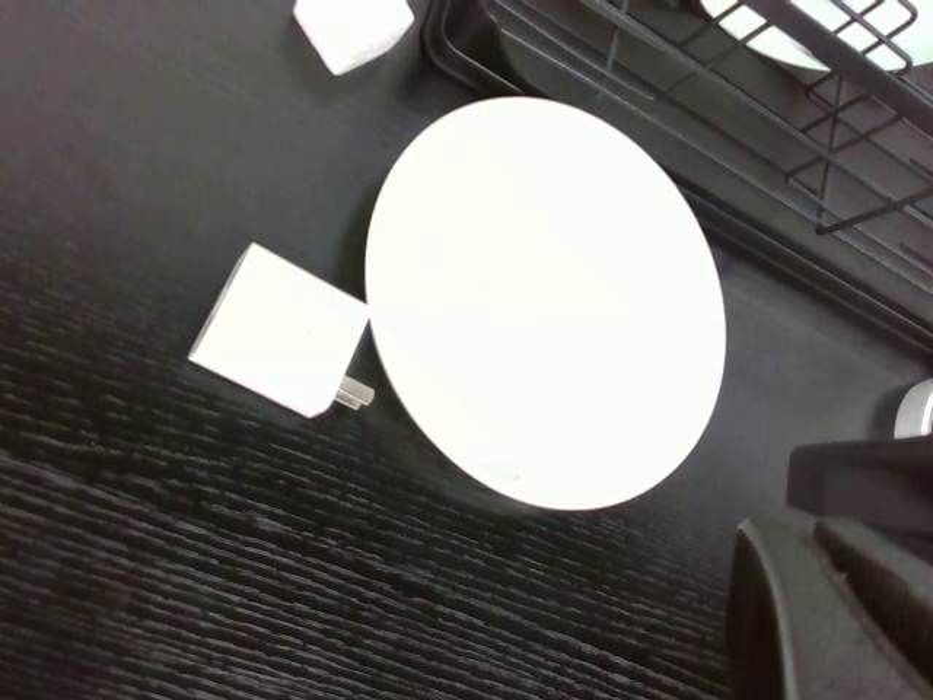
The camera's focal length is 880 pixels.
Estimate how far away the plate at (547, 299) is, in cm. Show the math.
Actual span ≈ 19.2 cm
Opposite edges: (545, 99), (545, 506)
Span in pixels = 506 - 99 = 407 px
Depth = focal length × actual span / span in pixels = 880 × 19.2 / 407 = 41.5 cm
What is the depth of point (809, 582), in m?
0.092
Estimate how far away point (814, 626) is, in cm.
8.4
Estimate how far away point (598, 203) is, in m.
0.448
